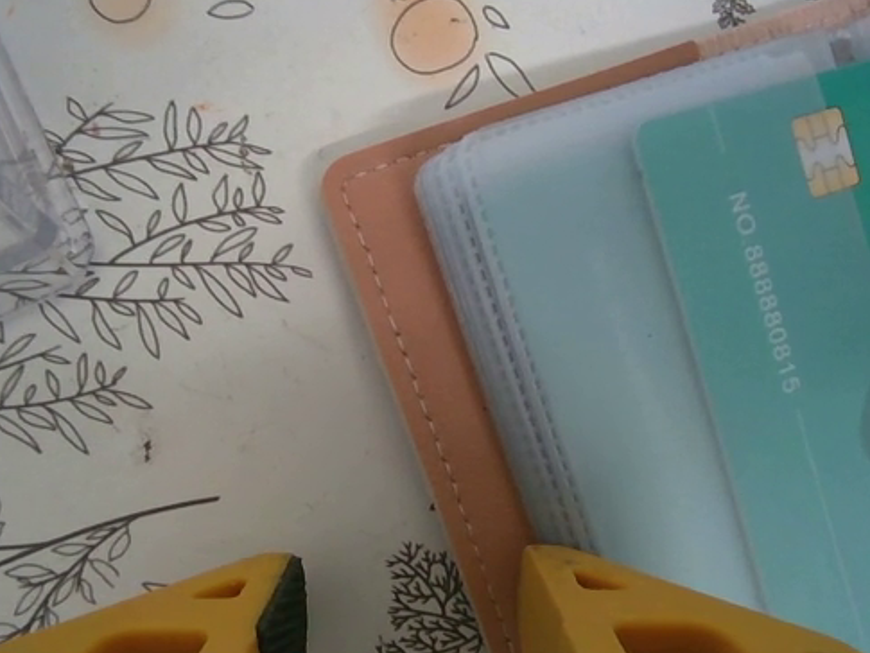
**Question:** Relative to my fingertips, how far to the side is the brown cover located at (370, 185)? [millimetres] Leave out the unit. Use signs: + is right.
**Answer:** -6

**Question:** Lateral offset direction of the teal credit card located at (817, 200) relative to the TCP: left or right?
**Answer:** right

**Question:** Please estimate how far the teal credit card located at (817, 200) lies ahead of the gripper tips along its pointing axis. [millimetres] Leave out the unit.
**Answer:** 24

